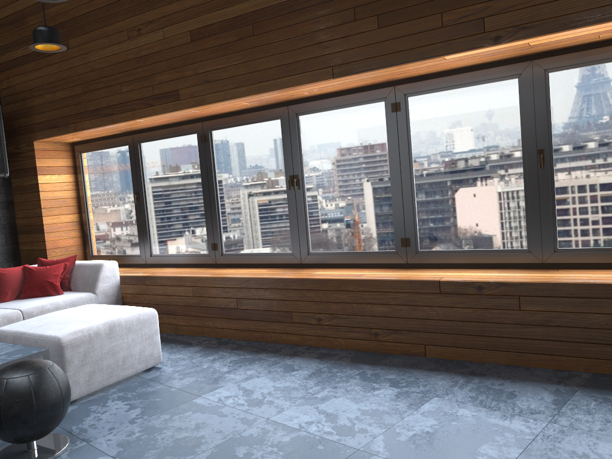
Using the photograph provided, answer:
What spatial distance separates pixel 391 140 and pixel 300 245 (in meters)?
1.20

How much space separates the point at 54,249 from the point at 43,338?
2756mm

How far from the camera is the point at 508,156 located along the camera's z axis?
3.63 meters

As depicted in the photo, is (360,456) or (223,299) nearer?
(360,456)

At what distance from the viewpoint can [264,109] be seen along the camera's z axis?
15.1 ft

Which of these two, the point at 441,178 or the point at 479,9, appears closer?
the point at 479,9

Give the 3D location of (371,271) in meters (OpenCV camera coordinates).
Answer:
(0.51, 0.33, 4.10)

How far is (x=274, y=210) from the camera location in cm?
468

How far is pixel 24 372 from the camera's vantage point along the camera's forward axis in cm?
253

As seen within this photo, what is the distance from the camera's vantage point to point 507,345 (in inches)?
130

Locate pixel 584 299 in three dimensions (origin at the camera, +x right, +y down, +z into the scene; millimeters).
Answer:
(1604, 411, 3055)

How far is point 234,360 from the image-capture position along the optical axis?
153 inches

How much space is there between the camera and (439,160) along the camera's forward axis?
12.7 feet

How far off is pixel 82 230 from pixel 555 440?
5.30 m

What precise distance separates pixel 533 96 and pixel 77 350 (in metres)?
3.34

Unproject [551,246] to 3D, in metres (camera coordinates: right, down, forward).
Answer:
(1.64, 0.12, 3.53)

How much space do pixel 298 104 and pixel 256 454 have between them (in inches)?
113

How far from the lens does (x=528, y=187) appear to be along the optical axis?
357 cm

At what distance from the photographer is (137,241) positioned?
18.5 ft

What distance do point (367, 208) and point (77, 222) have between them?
3.57 m

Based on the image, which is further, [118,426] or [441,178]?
[441,178]

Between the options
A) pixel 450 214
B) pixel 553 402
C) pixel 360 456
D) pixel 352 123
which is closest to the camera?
pixel 360 456

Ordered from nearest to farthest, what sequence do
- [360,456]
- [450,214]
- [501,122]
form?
[360,456], [501,122], [450,214]
